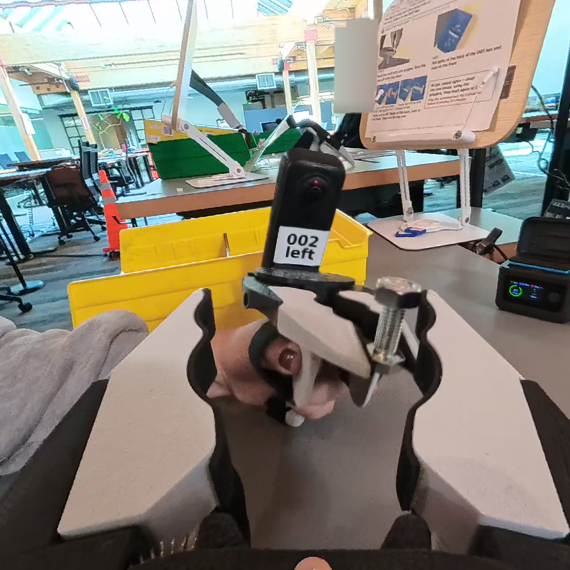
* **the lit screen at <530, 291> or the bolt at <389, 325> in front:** the bolt
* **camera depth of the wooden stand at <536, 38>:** 49.2 centimetres
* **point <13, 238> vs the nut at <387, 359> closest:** the nut at <387, 359>
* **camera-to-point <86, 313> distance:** 35.2 centimetres
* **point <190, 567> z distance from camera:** 4.9 centimetres
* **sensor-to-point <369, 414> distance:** 27.4 centimetres
